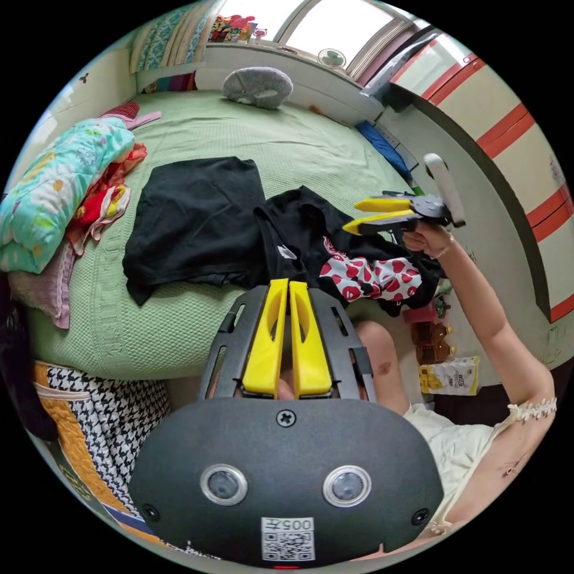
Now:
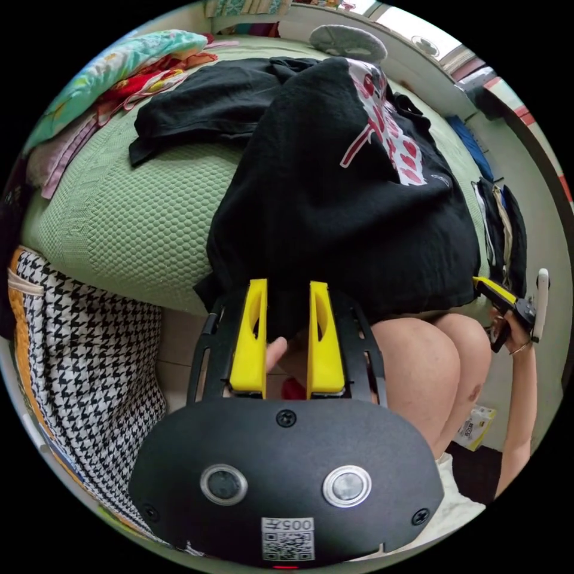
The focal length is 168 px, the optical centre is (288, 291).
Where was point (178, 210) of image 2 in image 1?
[184, 330]
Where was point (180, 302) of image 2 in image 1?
[197, 372]
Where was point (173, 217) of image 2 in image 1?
[183, 334]
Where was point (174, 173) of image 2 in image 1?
[171, 308]
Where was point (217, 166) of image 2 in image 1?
[194, 299]
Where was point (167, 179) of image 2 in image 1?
[169, 313]
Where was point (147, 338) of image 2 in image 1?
[163, 403]
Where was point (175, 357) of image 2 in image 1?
hidden
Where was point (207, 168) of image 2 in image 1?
[188, 301]
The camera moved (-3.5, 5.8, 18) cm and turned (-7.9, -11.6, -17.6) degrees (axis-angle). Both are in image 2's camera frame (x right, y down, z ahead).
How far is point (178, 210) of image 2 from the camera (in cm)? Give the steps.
Same point in image 1: (184, 330)
Lens distortion: too large to triangulate
Depth by eye: about 13.1 cm
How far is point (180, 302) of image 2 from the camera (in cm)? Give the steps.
Same point in image 1: (197, 372)
Lens distortion: too large to triangulate
Depth by eye: about 17.9 cm
